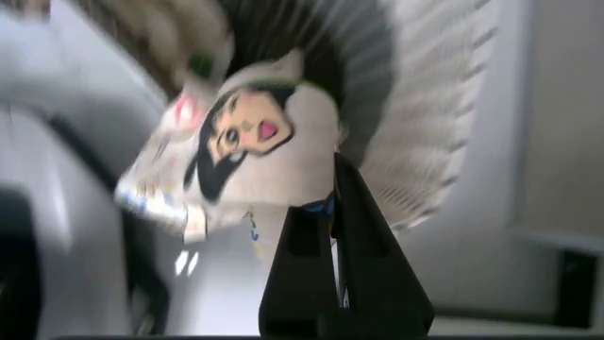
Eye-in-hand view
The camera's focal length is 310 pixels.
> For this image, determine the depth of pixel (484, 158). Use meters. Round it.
Approx. 0.86 meters
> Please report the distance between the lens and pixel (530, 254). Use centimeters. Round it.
Approx. 92 centimeters
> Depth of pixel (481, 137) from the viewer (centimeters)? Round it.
Approx. 85 centimeters
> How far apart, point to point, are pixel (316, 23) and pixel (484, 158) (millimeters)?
Approx. 637 millimeters
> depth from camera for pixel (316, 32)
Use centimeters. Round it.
Approx. 55 centimeters
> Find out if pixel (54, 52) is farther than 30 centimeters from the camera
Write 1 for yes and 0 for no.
1
